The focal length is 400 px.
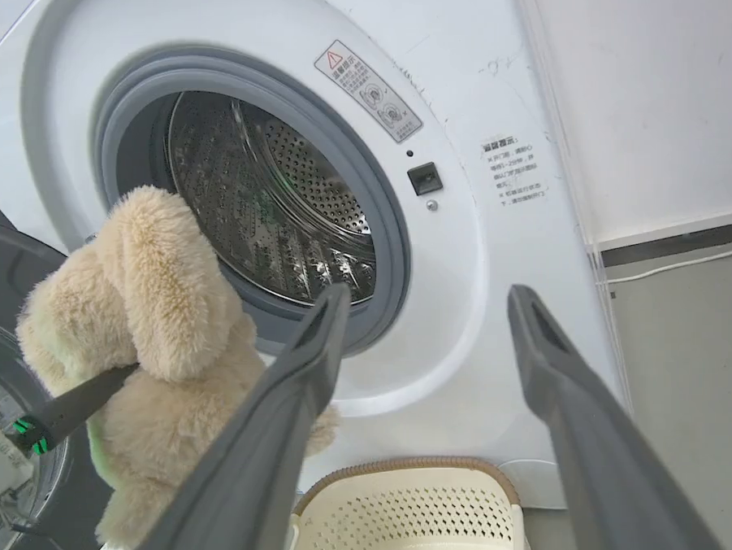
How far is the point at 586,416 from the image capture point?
2.68 inches

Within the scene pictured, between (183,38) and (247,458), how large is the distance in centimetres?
34.2

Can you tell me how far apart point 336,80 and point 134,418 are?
0.262 m

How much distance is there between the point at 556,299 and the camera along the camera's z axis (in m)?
0.295

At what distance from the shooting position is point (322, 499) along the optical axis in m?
0.540

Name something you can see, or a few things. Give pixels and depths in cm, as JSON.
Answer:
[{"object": "plush laundry", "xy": [151, 310], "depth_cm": 26.1}, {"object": "drum", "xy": [274, 204], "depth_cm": 49.1}]

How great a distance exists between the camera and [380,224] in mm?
335

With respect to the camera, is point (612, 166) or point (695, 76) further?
point (612, 166)

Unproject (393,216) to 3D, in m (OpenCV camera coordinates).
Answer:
(0.023, -0.049, 0.332)

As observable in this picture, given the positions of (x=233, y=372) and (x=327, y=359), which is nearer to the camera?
(x=327, y=359)

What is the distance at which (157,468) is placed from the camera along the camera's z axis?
0.266m

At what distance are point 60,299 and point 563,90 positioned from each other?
746 millimetres

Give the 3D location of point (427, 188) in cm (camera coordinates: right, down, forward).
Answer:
(4.7, -6.7, 30.3)

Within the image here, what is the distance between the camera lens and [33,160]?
440 millimetres

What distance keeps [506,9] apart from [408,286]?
0.766 ft

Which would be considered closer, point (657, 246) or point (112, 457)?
point (112, 457)

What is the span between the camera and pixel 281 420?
0.237 feet

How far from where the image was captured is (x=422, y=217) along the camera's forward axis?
12.70 inches
